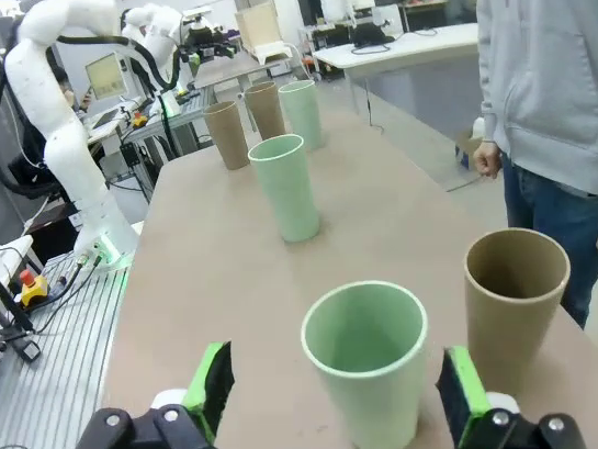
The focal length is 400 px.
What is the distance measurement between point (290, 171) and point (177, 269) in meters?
0.276

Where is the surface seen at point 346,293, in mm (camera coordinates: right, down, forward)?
(37, 54, 301)

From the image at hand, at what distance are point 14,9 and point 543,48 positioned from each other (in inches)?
258.76

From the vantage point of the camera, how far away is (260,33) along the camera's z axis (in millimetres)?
2398

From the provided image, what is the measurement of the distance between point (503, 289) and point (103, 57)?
3481mm

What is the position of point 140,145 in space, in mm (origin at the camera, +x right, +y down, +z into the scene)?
(-1064, -534, 2465)

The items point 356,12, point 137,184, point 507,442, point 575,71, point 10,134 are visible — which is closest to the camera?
point 507,442

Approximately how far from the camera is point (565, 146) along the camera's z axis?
550mm

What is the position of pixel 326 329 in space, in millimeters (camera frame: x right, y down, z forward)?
(21, 83, 300)

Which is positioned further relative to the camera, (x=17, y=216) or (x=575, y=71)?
(x=17, y=216)

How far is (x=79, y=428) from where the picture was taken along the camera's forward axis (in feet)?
1.877

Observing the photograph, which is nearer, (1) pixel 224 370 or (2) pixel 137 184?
(1) pixel 224 370

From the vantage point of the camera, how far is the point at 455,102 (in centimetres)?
353.2

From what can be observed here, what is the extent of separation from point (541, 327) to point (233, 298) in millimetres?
428

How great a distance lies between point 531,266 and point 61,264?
1284 millimetres

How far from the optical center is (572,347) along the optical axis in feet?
1.137

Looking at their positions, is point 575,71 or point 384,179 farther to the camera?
point 384,179

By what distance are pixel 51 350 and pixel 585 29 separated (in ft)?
4.037

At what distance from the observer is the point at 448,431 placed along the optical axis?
0.323 m

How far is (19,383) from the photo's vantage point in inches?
27.48

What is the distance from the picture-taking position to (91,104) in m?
3.353

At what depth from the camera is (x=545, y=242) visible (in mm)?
281

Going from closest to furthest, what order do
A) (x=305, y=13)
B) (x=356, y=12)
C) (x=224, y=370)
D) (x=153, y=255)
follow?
(x=224, y=370) < (x=153, y=255) < (x=356, y=12) < (x=305, y=13)
